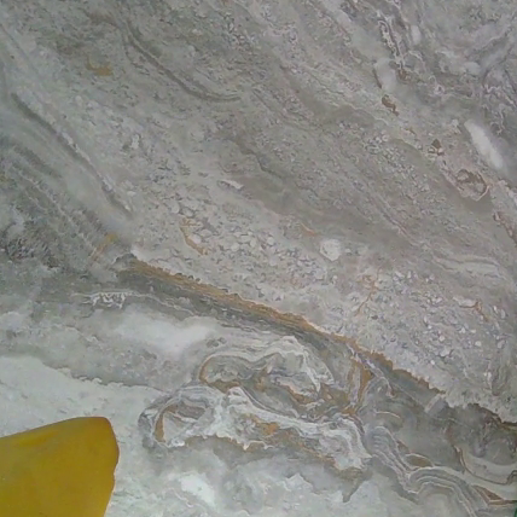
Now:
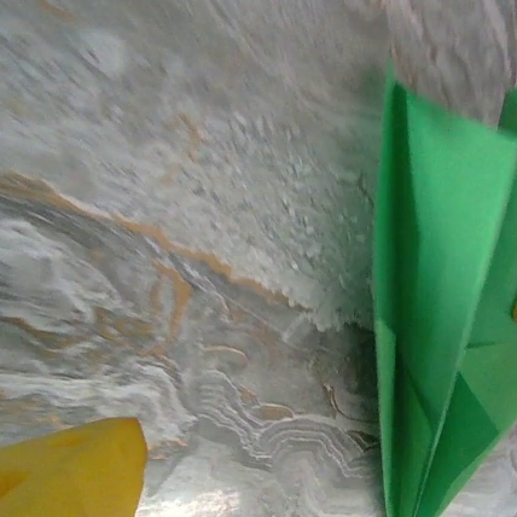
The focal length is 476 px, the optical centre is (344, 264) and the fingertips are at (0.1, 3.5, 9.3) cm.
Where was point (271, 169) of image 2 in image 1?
[416, 301]
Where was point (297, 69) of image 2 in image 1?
[431, 239]
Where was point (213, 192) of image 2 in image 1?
[382, 317]
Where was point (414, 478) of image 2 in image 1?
out of view
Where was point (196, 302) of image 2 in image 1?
[372, 383]
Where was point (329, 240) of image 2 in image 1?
[455, 345]
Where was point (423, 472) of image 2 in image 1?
out of view
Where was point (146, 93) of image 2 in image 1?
[349, 266]
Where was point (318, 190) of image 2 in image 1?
[447, 312]
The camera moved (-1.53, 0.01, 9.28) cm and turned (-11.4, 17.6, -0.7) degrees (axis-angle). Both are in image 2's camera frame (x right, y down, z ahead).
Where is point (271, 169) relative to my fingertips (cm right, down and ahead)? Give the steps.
Match in image 1: (416, 301)
Lens distortion: small
With the camera's turn undone = (416, 301) rotated by (11.4, -17.6, 0.7) degrees = (268, 205)
Parallax in y = 205 − 169 = 36 px
Pixels from centre = 205 − 264 = -59 px
Depth = (focal length × move down − pixels from centre × move ahead) / parallax = (476 × 0.01 − (-59) × 9.28) / 36 = (4.76 − (-547.52)) / 36 = 552.28 / 36 = 15.3 cm
Right of the camera = (x − centre x) × depth / focal length = (271 − 344) × 15.3 / 476 = -2.3 cm
Down from the camera = (y − centre y) × depth / focal length = (169 − 264) × 15.3 / 476 = -3.1 cm
From the fingertips = (right, down, depth) − fingertips = (-2.3, -3.1, 15.3) − (0.1, 3.5, 9.3) = (-2.4, -6.6, 6.0) cm
Between the fingers? no
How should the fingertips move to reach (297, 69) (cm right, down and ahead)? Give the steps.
Match in image 1: (431, 239)
Lens distortion: small
With the camera's turn undone = (431, 239) rotated by (11.4, -17.6, 0.7) degrees = (284, 142)
Parallax in y = 142 − 69 = 73 px
Pixels from centre = 142 − 264 = -122 px
Depth = (focal length × move down − pixels from centre × move ahead) / parallax = (476 × 0.01 − (-122) × 9.28) / 73 = (4.76 − (-1132.16)) / 73 = 1136.92 / 73 = 15.6 cm
Right of the camera = (x − centre x) × depth / focal length = (297 − 344) × 15.6 / 476 = -1.5 cm
Down from the camera = (y − centre y) × depth / focal length = (69 − 264) × 15.6 / 476 = -6.4 cm
From the fingertips = (right, down, depth) − fingertips = (-1.5, -6.4, 15.6) − (0.1, 3.5, 9.3) = (-1.6, -9.9, 6.3) cm
Between the fingers? no
